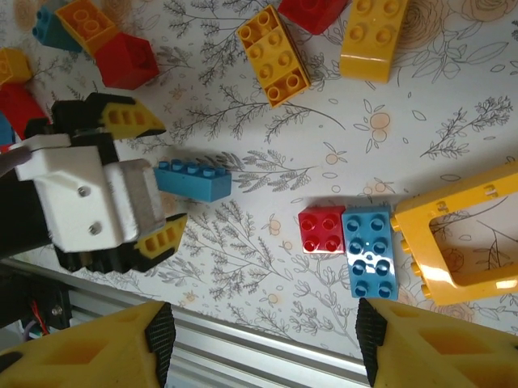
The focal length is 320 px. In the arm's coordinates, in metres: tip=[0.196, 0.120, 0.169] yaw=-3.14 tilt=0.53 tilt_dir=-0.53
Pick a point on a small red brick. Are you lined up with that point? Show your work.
Small red brick: at (323, 229)
Spot straight below the gripper: (354, 210)
Offset right in the image ≈ -0.022 m
Offset up in the image ≈ -0.017 m
Image right, in the arm's axes = (cos(yaw), sin(yaw)) = (cos(-3.14), sin(-3.14)) = (-1.000, -0.002)
Image up, in the arm's axes = (-sin(yaw), cos(yaw)) = (0.002, -1.000)
Move = offset right × image right + offset up × image up = -0.022 × (-1.000, -0.002) + (-0.017) × (0.002, -1.000) = (0.022, 0.017) m
Target = tip + move = (0.196, 0.120) + (0.022, 0.017) = (0.218, 0.137) m
Length of the move = √(0.022² + 0.017²) = 0.028 m
Lined up (within 0.02 m)? 0.028 ≥ 0.02, so no
